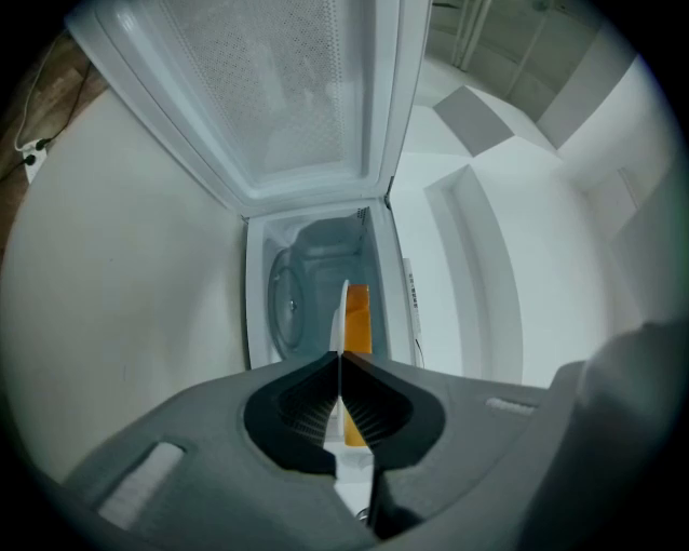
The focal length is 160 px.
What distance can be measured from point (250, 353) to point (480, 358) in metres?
0.773

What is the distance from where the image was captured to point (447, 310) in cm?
54.6

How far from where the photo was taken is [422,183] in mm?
603

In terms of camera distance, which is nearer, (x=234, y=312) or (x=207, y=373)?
(x=207, y=373)

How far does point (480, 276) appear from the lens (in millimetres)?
562

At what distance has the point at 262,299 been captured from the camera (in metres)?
0.232

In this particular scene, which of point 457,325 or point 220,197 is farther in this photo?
point 457,325

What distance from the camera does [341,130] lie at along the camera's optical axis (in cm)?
13.5

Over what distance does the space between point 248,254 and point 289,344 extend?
184 mm

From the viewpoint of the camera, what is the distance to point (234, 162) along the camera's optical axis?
0.486 ft

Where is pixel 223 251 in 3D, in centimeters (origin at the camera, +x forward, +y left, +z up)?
(20.7, 17.9, 3.6)

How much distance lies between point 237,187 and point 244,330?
21.7 cm

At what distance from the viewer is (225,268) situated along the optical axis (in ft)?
0.689

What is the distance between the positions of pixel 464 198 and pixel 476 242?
201 millimetres

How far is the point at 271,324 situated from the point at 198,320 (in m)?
0.110

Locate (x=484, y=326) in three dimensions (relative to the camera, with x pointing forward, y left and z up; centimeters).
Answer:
(52.4, -56.3, -20.8)

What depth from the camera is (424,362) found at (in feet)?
1.687

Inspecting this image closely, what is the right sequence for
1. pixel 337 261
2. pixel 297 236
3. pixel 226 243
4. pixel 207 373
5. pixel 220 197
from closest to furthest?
pixel 207 373
pixel 220 197
pixel 226 243
pixel 297 236
pixel 337 261

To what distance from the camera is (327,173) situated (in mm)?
191

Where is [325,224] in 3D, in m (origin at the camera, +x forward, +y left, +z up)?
(0.325, 0.039, 0.106)

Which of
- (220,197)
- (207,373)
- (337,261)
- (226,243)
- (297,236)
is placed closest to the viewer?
(207,373)

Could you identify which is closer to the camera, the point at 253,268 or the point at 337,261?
the point at 253,268

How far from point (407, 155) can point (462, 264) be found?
46.6cm
